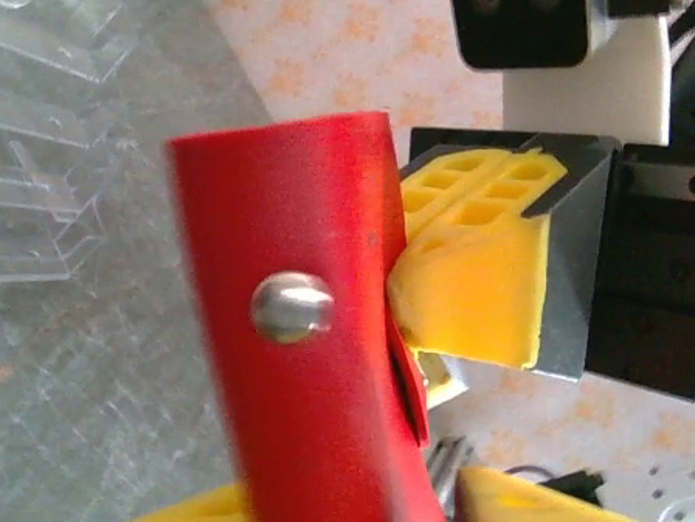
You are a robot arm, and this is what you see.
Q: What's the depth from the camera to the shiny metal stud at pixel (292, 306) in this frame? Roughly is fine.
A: 2 inches
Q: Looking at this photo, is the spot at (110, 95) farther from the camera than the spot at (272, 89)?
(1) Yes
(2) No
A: (2) No
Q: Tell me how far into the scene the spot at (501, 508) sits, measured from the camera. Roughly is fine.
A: 3 inches
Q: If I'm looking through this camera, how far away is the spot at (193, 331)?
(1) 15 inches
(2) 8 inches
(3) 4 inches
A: (1) 15 inches
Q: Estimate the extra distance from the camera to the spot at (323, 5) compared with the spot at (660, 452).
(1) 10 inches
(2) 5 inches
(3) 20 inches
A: (2) 5 inches
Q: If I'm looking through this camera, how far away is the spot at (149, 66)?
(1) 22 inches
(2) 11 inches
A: (1) 22 inches
